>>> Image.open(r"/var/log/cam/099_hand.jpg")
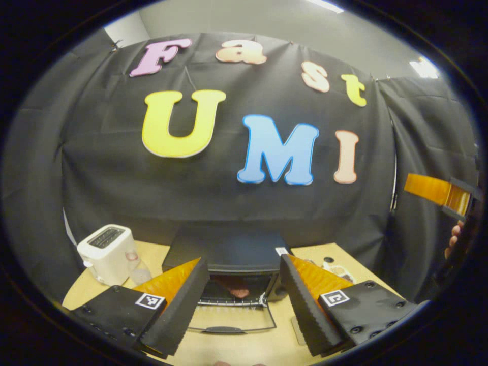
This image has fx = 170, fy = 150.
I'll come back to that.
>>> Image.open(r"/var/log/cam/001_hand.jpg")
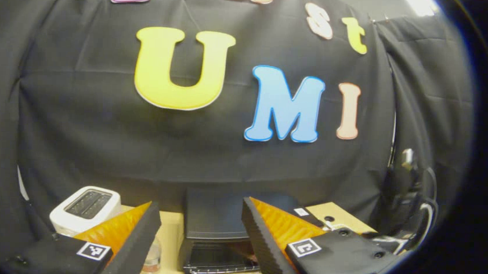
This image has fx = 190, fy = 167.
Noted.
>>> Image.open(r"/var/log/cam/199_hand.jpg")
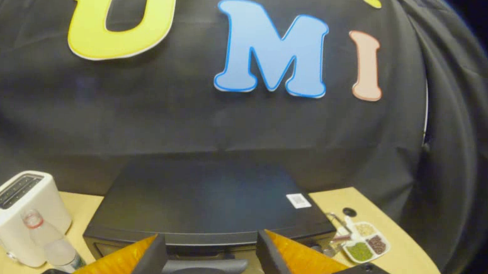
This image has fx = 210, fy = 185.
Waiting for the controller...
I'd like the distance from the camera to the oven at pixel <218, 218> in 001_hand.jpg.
Its depth is about 399 mm.

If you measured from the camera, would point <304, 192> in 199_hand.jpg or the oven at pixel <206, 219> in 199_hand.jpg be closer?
The oven at pixel <206, 219> in 199_hand.jpg is the nearer one.

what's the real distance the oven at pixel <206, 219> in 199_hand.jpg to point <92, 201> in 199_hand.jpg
Estimated: 476 mm.

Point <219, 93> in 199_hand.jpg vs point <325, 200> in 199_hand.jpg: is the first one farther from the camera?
nope

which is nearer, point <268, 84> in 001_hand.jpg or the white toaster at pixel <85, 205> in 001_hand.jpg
The closer one is the white toaster at pixel <85, 205> in 001_hand.jpg.

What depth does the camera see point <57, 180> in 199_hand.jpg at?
Looks like 429 mm.

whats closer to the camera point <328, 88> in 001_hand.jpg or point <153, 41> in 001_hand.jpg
Point <153, 41> in 001_hand.jpg, it seems.

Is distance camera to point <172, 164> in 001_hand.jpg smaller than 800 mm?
yep

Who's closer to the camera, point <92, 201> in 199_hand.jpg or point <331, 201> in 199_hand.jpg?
Looks like point <92, 201> in 199_hand.jpg.

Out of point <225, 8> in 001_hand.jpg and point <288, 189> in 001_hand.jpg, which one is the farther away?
Point <288, 189> in 001_hand.jpg is the more distant one.

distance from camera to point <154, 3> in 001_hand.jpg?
Roughly 480 mm from the viewpoint.

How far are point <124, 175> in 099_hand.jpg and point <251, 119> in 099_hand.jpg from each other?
The distance is about 610 mm.

